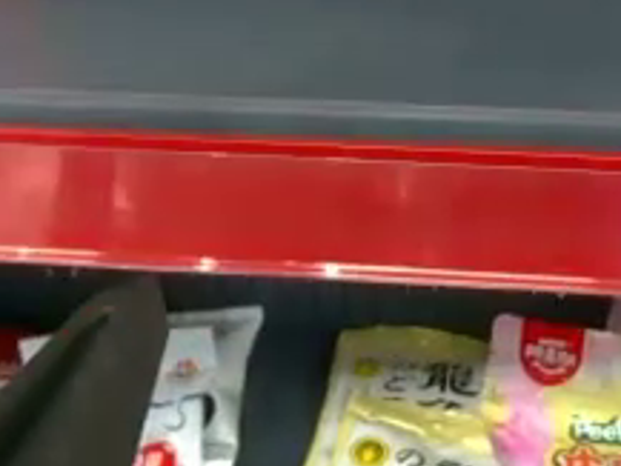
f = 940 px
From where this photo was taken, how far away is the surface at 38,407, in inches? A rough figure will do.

4 in

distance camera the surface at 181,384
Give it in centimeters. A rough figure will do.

69 cm

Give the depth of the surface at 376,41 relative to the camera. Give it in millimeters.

300 mm

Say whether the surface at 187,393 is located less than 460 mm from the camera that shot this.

no

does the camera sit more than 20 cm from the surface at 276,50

yes

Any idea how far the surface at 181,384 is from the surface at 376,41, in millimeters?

436 mm

